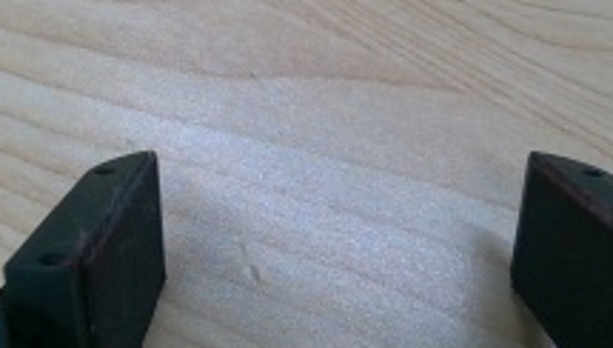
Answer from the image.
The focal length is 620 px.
distance from camera to the spot at pixel 580,95: 13cm
camera depth of the spot at pixel 400,78: 13cm
the spot at pixel 446,98 or the spot at pixel 483,343 nearer camera: the spot at pixel 483,343
